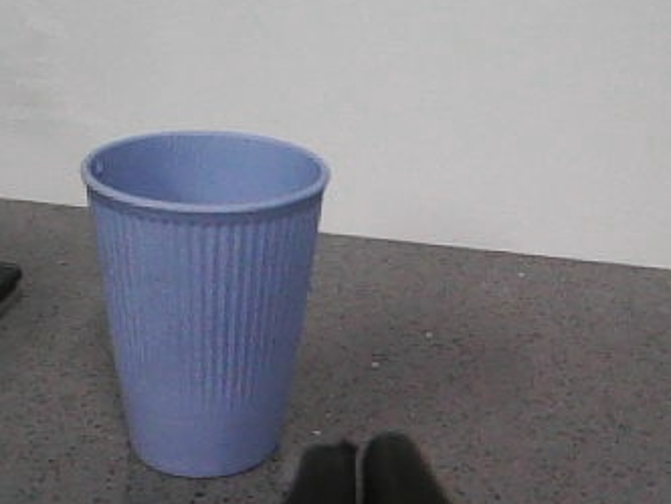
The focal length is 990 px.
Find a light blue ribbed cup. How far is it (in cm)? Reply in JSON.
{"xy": [205, 215], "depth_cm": 29.5}
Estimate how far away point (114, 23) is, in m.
0.55
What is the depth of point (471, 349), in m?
0.46
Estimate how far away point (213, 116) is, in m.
0.56
